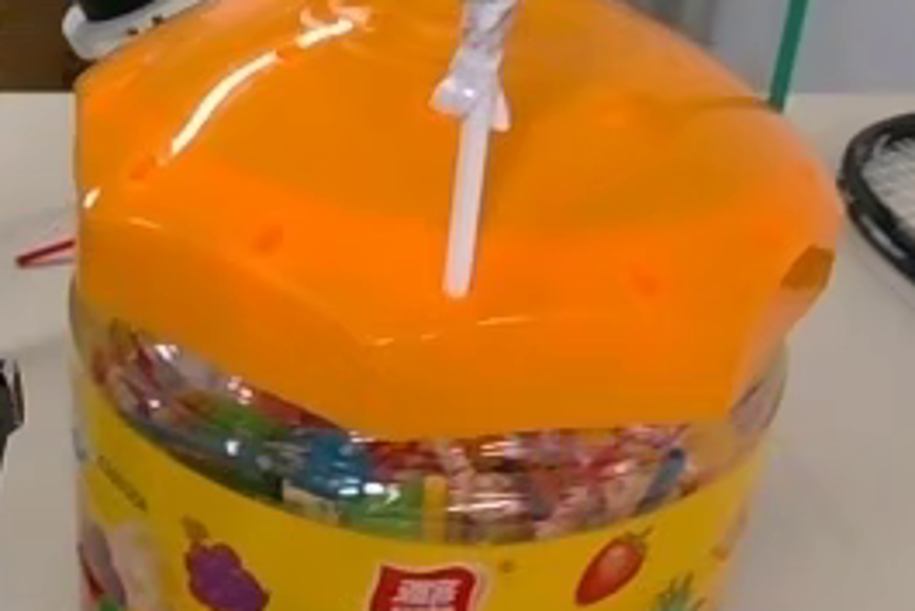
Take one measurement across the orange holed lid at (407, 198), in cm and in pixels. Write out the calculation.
Actual size ≈ 13.8 cm
Edge pixels: (81, 198), (837, 198)
Size in the image = 837 - 81 = 756 px
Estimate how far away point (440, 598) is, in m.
0.233
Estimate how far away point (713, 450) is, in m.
0.237
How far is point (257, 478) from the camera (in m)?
0.228
